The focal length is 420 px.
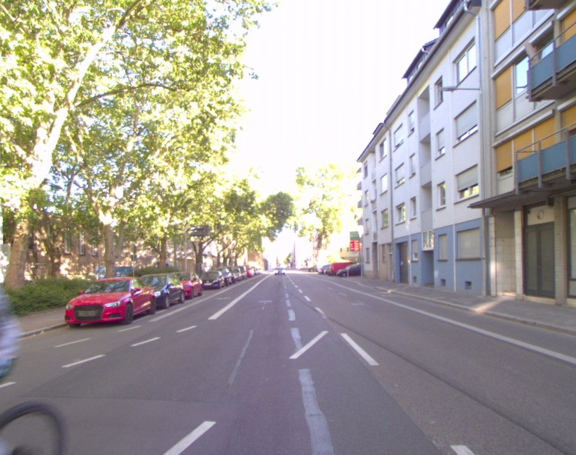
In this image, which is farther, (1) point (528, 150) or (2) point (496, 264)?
(2) point (496, 264)

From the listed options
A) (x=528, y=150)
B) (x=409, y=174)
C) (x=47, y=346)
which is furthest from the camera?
(x=409, y=174)

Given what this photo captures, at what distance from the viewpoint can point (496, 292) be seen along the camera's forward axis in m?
17.0

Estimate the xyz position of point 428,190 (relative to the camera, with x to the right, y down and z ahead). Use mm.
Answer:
(8605, -2140, 26684)

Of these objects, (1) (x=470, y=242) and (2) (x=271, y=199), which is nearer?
(1) (x=470, y=242)

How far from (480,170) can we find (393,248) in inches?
571

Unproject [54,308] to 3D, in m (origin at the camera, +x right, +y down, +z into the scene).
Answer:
(-9.13, 3.17, 15.91)

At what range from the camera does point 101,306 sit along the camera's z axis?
11.5 metres

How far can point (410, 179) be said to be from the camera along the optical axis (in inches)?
1136

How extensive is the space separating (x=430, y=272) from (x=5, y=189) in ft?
73.4

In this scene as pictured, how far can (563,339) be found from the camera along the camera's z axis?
9.44 m

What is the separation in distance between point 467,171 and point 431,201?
21.3 ft

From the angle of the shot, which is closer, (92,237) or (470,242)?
(470,242)

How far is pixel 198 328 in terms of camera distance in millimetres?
11474

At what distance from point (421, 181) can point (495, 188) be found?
9374 millimetres

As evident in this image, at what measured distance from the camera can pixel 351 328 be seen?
1096 centimetres

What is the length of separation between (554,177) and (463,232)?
30.3 feet

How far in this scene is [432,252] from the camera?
2633cm

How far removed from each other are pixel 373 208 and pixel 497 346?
32731 mm

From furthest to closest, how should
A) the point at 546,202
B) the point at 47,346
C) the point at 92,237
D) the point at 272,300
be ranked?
the point at 92,237 → the point at 272,300 → the point at 546,202 → the point at 47,346

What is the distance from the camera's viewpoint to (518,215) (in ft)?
51.3

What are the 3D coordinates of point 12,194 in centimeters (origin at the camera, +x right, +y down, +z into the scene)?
(-836, -97, 1266)

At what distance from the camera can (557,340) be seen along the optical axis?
9.17 meters
